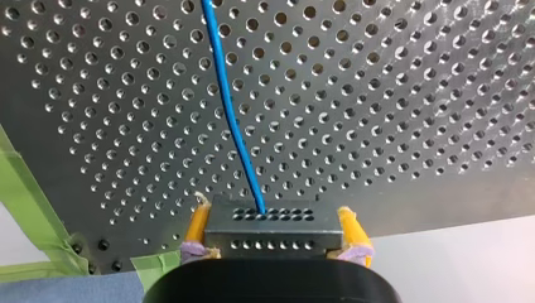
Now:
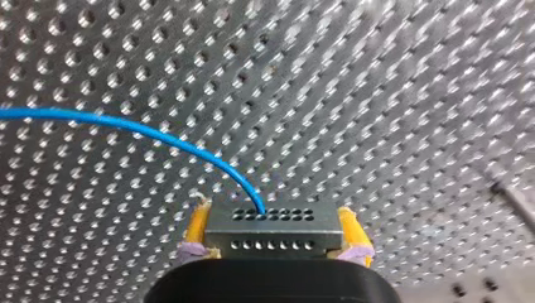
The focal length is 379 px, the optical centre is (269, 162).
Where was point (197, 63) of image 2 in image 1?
out of view
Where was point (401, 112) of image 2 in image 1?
out of view
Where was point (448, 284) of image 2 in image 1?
out of view
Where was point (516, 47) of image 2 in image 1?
out of view
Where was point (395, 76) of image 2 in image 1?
out of view
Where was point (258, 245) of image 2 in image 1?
moved
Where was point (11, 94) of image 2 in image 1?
out of view
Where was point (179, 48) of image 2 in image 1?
out of view
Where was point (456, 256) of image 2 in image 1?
out of view
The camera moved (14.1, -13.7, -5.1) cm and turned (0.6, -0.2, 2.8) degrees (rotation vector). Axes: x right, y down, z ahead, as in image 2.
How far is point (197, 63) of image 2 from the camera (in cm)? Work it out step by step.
Match in image 1: out of view, so can't triangulate
Depth by eye ≈ 24.7 cm
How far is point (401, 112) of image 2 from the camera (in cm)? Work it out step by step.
Match in image 1: out of view, so can't triangulate
Depth by eye ≈ 26.6 cm
